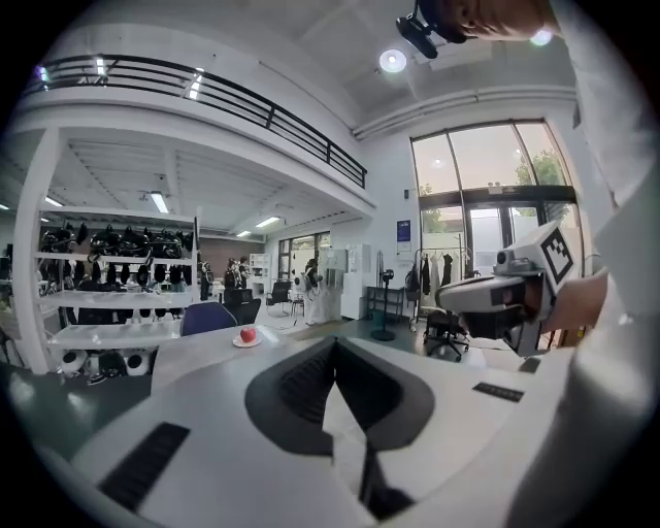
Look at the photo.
I'd like to know the distance between point column 339, row 314 and point column 426, row 197. In metres, please.
3.36 m
I'd like to know the distance between point column 350, row 151 and point column 252, row 185. In metres, please.
2.52 m
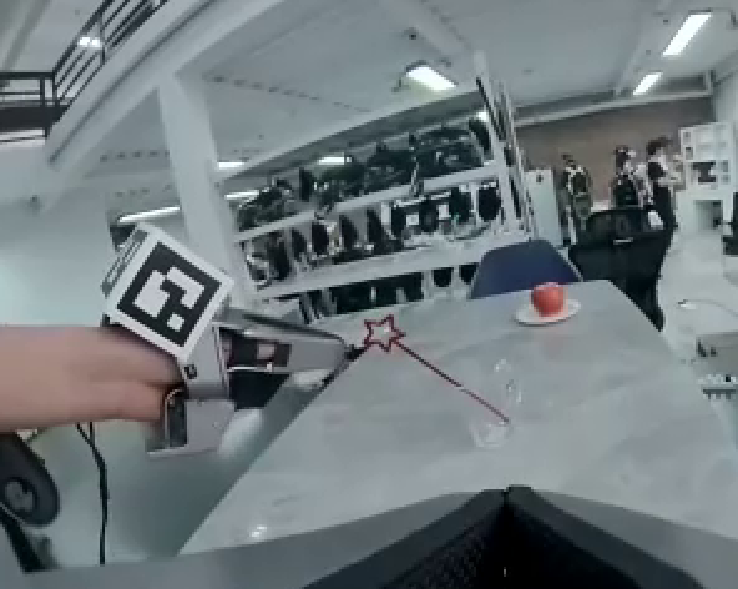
I'd like to know the distance between point column 726, row 460 and point column 352, row 303. In metres, please.
3.34 m
I'd like to know the distance between point column 382, row 93 and point column 649, row 333. In metres, please.
4.63 m
